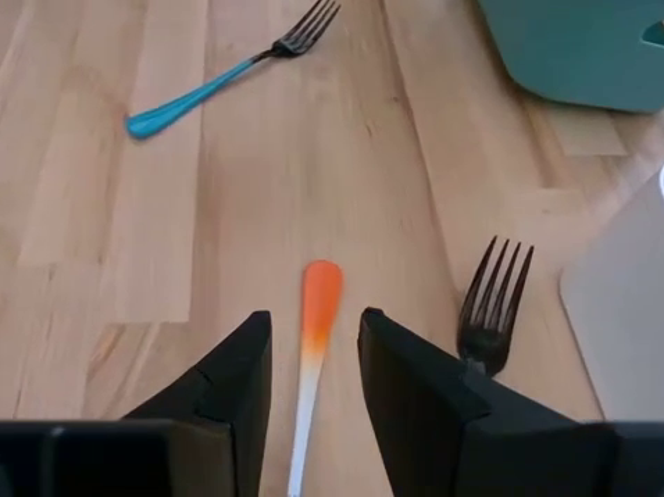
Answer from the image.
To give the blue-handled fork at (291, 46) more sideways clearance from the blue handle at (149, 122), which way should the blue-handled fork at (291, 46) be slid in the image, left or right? right
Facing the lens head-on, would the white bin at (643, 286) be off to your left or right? left
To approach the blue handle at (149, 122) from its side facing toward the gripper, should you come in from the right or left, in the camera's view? right
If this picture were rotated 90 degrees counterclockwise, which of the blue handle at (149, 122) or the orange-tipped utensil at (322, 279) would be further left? the blue handle
